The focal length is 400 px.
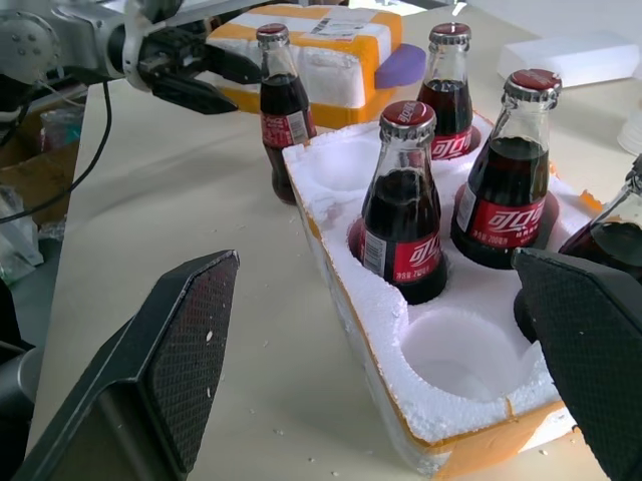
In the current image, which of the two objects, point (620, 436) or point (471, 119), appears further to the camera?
point (471, 119)

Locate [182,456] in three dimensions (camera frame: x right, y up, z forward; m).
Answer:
(-0.022, -0.036, 0.064)

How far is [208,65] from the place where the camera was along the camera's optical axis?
401mm

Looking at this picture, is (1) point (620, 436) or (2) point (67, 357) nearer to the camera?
(1) point (620, 436)

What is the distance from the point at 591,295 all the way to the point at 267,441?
24.3 cm

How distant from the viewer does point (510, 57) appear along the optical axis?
55.5 cm

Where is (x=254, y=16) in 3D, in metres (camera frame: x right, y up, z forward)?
(-0.097, 0.351, 0.615)

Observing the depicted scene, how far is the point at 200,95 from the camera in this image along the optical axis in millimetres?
354

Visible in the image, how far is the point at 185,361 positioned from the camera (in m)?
0.067

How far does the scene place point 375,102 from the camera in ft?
1.790

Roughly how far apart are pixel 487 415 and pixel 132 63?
37.6 centimetres

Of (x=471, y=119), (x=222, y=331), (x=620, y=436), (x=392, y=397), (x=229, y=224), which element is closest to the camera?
(x=620, y=436)

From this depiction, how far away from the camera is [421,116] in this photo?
199 millimetres

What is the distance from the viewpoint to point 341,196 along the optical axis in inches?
11.50

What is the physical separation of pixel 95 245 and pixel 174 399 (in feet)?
1.385

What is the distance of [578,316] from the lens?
0.250 feet

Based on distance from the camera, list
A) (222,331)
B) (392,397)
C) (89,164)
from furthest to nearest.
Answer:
(89,164) → (392,397) → (222,331)

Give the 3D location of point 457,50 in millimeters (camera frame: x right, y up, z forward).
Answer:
(101, 135, 280)

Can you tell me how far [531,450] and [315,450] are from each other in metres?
0.133

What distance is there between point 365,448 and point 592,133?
449mm

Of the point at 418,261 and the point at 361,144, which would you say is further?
the point at 361,144

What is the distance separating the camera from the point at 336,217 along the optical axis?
276mm
